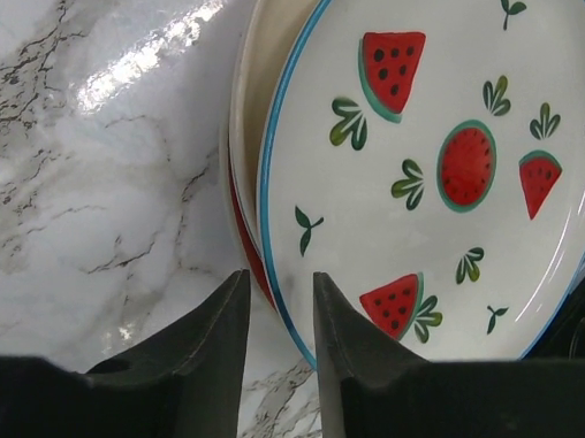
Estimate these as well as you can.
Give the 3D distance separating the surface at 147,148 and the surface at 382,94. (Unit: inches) 3.9
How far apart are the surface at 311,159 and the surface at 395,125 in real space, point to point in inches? 1.6
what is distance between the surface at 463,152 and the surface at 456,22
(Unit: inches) 2.1
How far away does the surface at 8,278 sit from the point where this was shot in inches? 6.9
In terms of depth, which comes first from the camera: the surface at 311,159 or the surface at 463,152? surface at 311,159
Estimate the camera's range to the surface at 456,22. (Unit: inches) 7.2
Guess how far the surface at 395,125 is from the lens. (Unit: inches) 7.0
